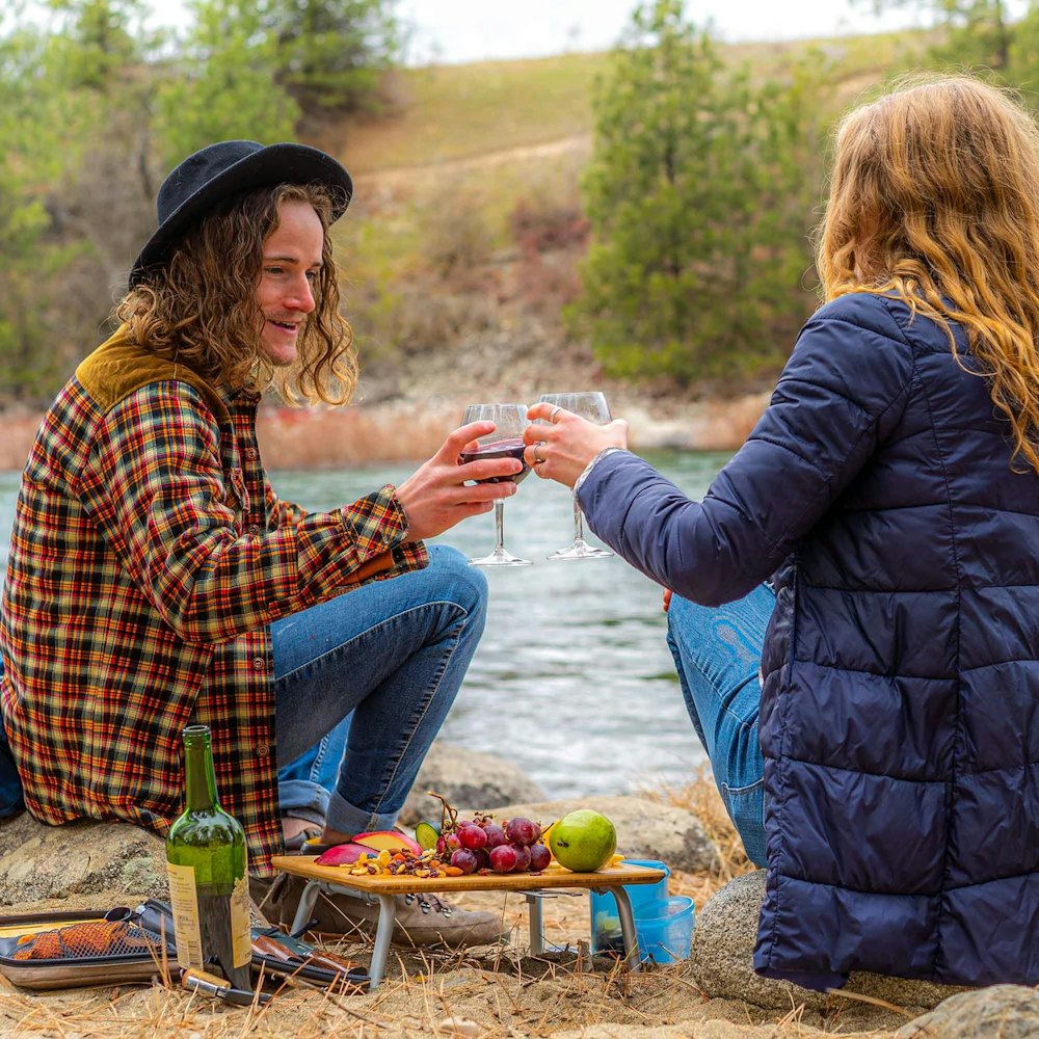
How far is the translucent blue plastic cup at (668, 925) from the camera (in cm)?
263.7
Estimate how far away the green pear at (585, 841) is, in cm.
238.7
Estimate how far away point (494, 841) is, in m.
2.404
